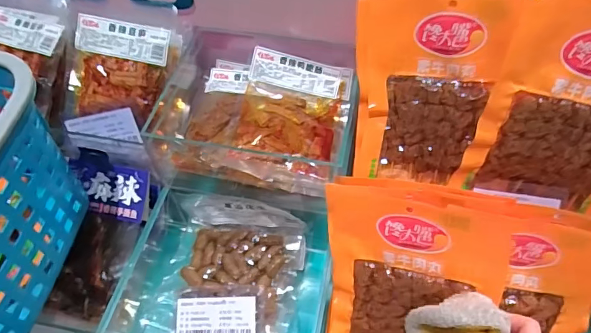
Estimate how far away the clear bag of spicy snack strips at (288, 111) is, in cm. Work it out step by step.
Edge pixels: (304, 58), (271, 186)
True span ≈ 15.3 cm
Span in the image = √((304 - 271)² + (186 - 58)²) = 132 px
Focal length ≈ 430 px
Distance from the camera = focal length · true span / span in the image = 430 · 15.3 / 132 = 49.8 cm
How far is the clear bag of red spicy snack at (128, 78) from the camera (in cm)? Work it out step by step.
Edge pixels: (74, 40), (179, 56)
True span ≈ 12.6 cm
Span in the image = √((179 - 74)² + (56 - 40)²) = 106 px
Distance from the camera = focal length · true span / span in the image = 430 · 12.6 / 106 = 51.1 cm
